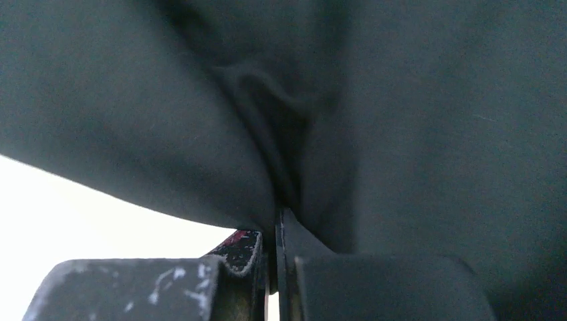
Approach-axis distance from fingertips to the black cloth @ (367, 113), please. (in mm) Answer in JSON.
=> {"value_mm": 20}
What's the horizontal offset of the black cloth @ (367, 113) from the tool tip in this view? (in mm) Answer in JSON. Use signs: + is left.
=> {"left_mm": -42}
